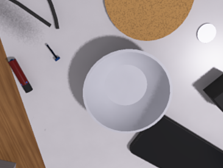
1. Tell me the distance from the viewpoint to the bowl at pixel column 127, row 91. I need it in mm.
Around 323 mm
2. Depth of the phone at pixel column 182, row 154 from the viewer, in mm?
Around 352 mm
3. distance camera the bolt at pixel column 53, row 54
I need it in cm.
Around 30.4 cm
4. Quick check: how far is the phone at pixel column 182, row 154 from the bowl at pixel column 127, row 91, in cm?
Around 12.9 cm
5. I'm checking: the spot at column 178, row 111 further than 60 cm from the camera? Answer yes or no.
No
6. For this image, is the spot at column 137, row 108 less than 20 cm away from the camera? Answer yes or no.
No
